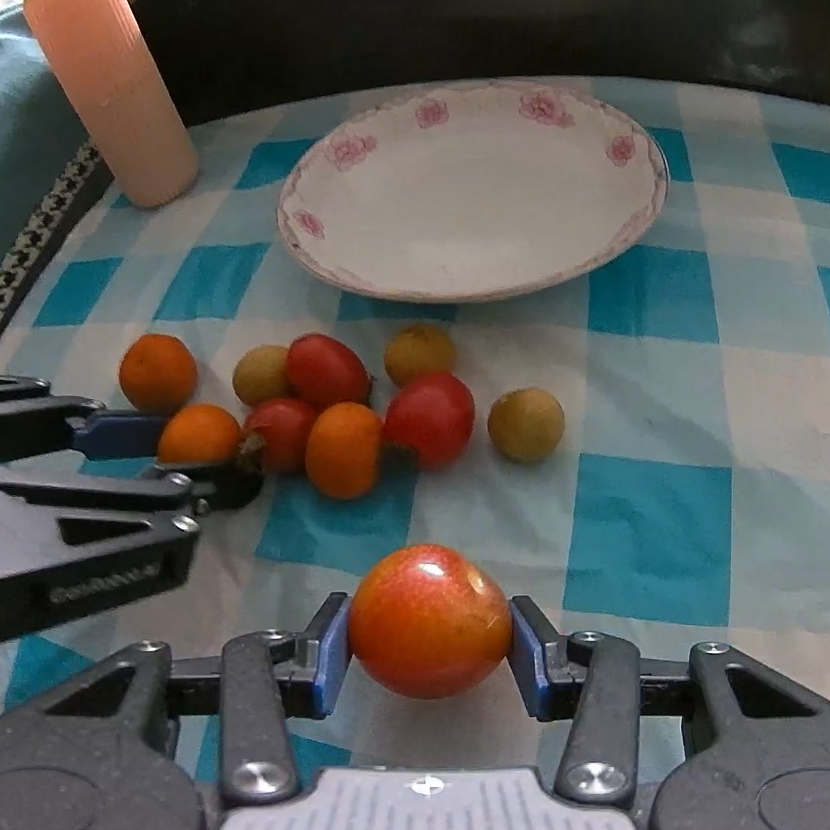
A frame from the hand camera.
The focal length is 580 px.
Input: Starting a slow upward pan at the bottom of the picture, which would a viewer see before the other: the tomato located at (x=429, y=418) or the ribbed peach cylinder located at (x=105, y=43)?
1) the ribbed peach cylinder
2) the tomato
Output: 2
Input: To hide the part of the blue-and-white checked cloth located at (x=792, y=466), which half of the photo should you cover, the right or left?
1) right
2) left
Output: 1
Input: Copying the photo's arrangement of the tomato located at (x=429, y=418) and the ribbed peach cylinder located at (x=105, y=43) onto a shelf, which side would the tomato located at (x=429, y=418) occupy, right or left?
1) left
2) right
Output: 2
